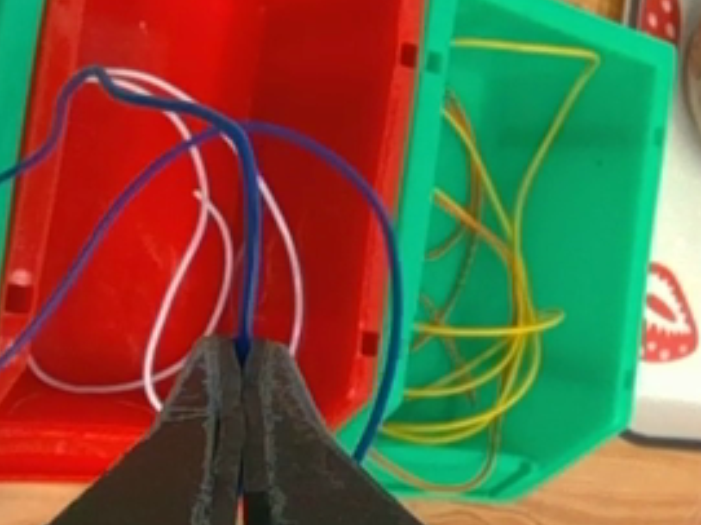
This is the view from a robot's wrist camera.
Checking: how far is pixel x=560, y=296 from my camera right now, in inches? 17.1 in
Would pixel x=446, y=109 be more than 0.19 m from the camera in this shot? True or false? true
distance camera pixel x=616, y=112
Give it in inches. 16.7 in
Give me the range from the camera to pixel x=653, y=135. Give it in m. 0.416 m
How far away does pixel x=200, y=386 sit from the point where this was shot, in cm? 12.3 cm
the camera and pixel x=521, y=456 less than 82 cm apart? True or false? true
